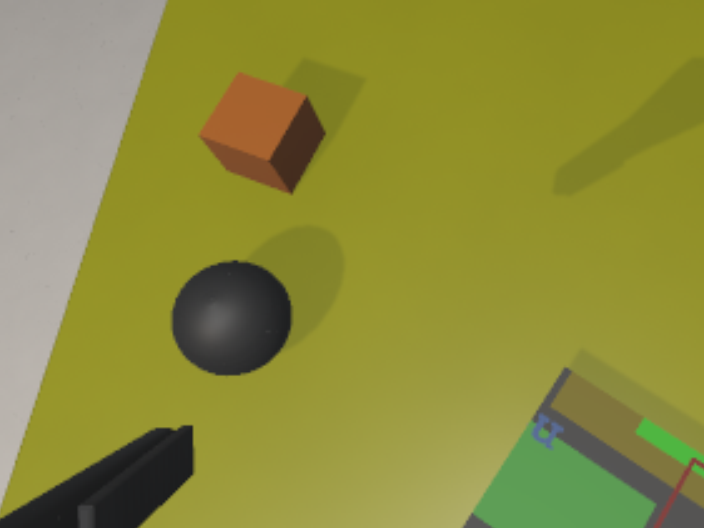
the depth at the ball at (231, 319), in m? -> 0.292
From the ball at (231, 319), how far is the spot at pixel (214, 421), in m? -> 0.053
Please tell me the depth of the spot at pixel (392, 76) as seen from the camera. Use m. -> 0.362
